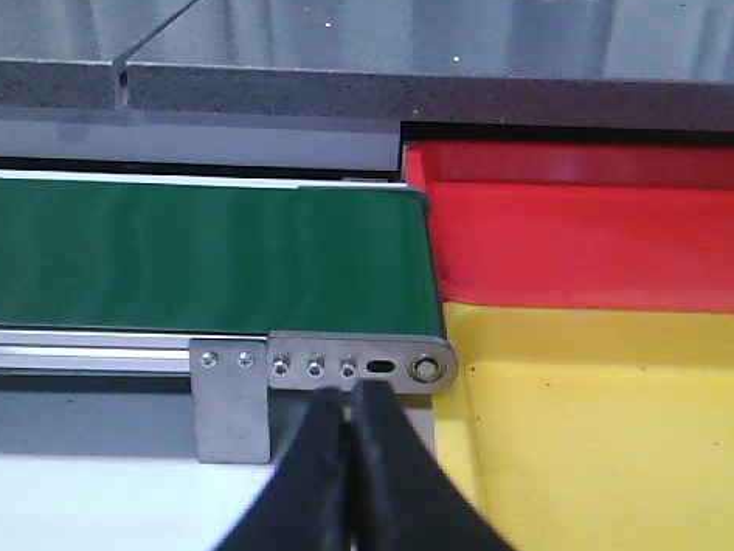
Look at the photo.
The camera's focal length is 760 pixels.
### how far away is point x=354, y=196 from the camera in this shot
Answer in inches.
17.5 in

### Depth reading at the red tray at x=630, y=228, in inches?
22.4 in

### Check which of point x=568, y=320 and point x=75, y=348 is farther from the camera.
Point x=568, y=320

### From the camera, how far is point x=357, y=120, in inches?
24.2 in

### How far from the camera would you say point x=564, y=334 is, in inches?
16.5 in

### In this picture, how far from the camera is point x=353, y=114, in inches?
23.6 in

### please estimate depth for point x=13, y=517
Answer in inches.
12.8 in

